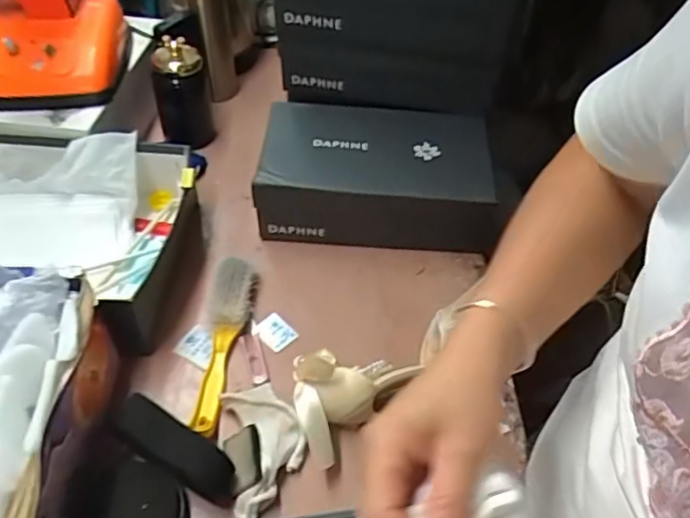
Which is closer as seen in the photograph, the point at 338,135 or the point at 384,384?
the point at 384,384

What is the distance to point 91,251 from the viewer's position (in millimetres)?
788

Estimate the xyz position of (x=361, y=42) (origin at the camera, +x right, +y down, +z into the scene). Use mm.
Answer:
(22, -281, 784)

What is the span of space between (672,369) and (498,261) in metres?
0.16

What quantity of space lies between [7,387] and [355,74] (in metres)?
0.57

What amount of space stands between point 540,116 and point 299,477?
2.527 feet

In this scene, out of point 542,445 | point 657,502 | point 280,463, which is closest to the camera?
point 657,502

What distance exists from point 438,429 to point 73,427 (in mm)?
350

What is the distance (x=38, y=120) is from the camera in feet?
2.53

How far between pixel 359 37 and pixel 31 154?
0.45m

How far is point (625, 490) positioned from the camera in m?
0.33

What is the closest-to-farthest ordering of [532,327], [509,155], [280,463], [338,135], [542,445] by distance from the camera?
[532,327] < [542,445] < [280,463] < [338,135] < [509,155]

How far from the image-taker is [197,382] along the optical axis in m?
0.66

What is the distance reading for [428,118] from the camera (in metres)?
0.83

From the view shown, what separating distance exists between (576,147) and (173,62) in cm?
58.5

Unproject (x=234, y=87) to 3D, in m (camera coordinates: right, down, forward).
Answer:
(-0.186, -0.288, 1.018)

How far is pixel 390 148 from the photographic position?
785mm

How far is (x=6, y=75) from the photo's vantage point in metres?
0.75

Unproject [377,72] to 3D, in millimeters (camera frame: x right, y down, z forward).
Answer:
(44, -251, 813)

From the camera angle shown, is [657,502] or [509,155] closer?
[657,502]

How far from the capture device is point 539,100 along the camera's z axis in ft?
3.40

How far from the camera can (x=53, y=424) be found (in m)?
0.48

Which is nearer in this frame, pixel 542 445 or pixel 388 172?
pixel 542 445
